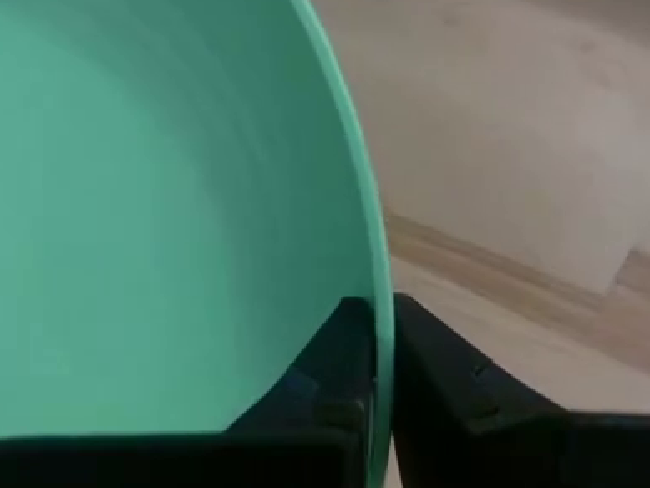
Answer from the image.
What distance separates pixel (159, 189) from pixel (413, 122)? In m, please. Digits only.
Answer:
0.068
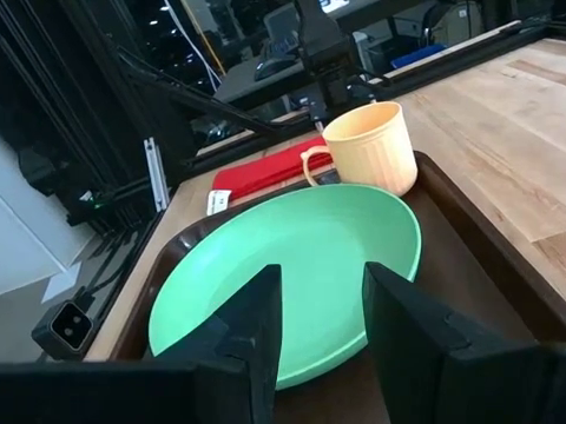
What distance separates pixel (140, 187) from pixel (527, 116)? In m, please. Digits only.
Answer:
0.715
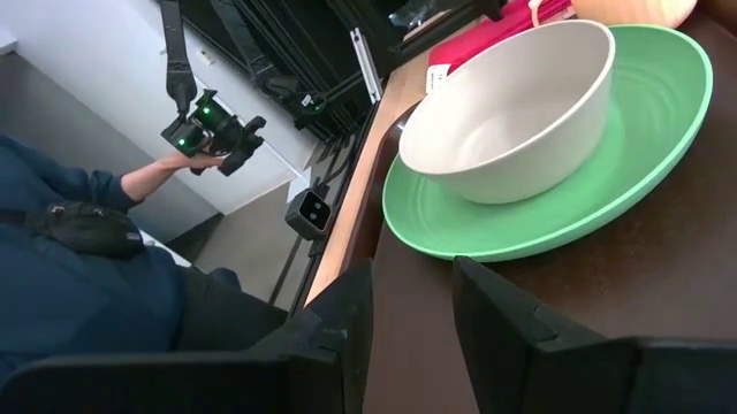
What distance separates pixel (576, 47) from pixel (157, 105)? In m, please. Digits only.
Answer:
3.379
